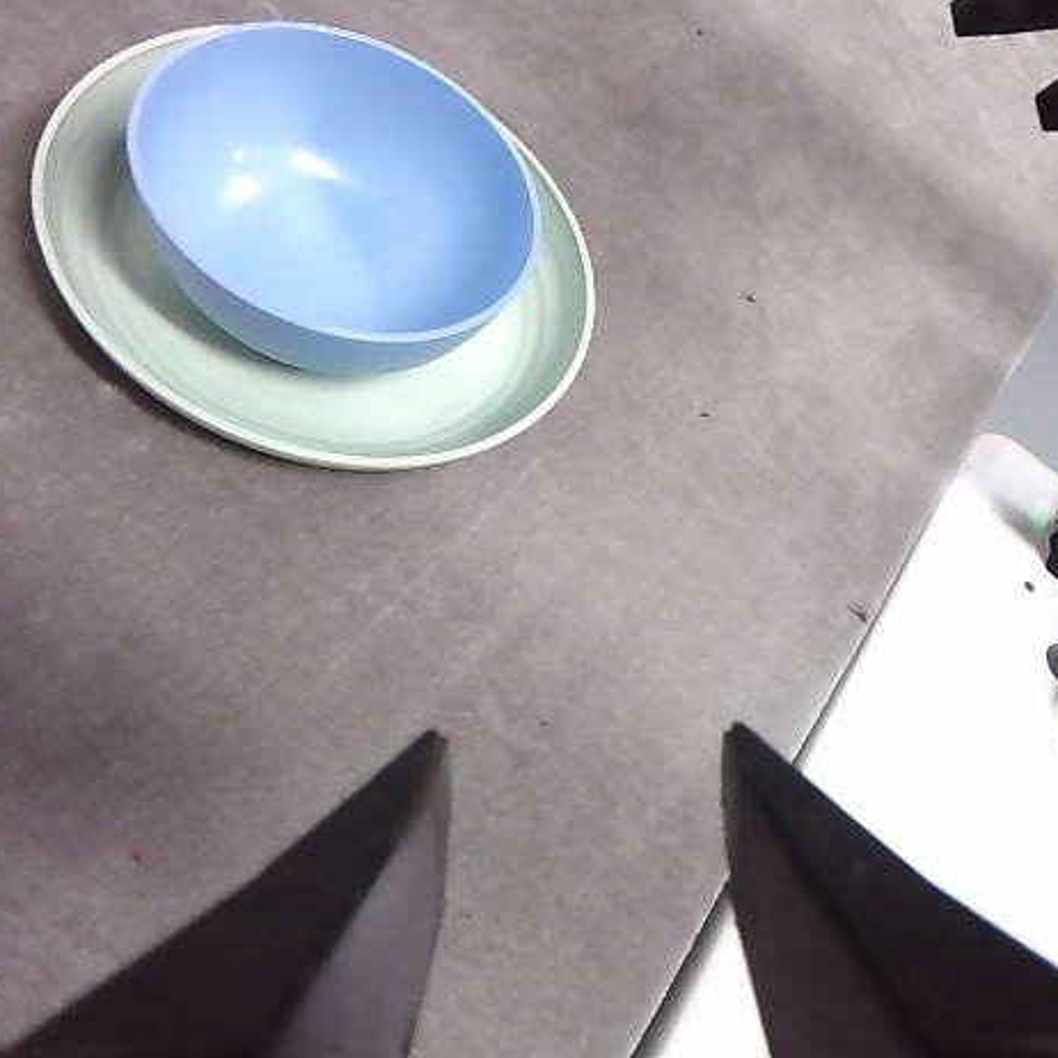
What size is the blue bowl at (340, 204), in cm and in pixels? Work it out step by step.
Real size: about 13.2 cm
Edges: (184, 51), (468, 335)
Apparent size = sqrt((468 - 184)^2 + (335 - 51)^2) = 402 px
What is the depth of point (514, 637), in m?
0.362
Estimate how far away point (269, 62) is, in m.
0.373
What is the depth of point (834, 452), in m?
0.470
